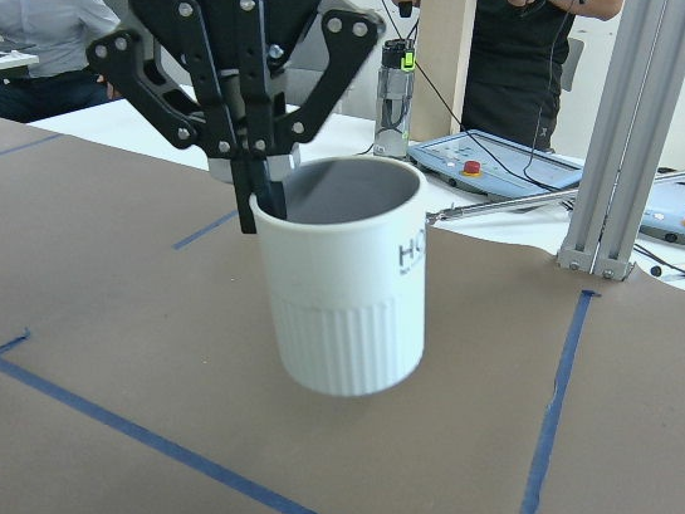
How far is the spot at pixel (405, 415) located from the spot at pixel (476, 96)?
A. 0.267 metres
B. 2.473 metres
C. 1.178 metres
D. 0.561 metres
C
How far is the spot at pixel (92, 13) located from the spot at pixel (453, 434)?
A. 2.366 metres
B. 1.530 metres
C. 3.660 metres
A
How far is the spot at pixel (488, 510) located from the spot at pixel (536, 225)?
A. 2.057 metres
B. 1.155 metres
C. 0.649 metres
C
